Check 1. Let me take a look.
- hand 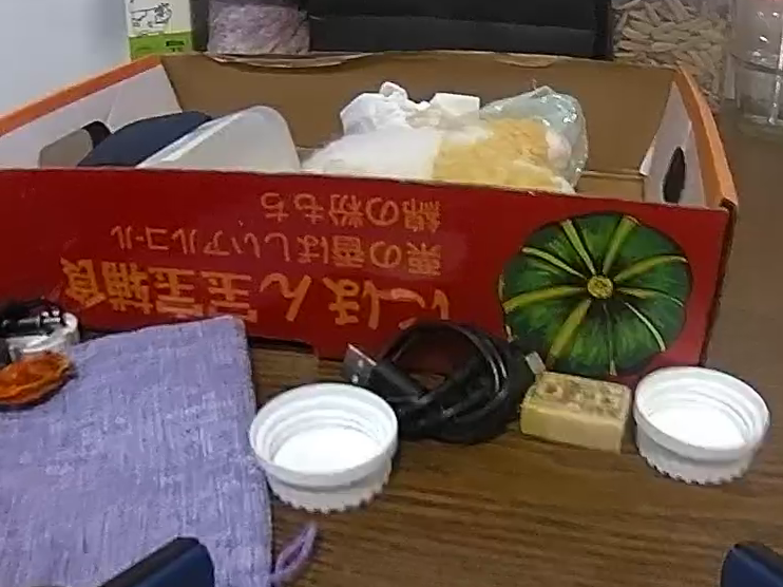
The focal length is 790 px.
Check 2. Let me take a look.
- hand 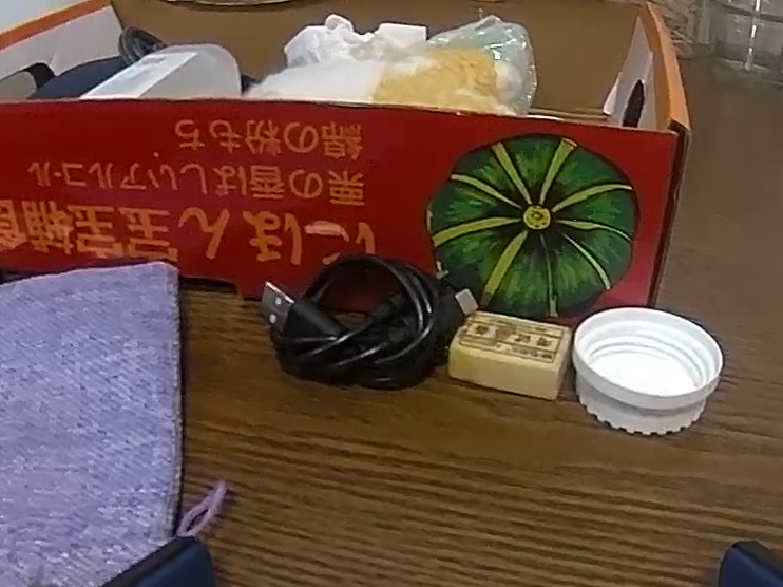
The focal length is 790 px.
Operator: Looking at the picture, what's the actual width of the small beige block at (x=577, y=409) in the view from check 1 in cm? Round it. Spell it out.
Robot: Two centimetres
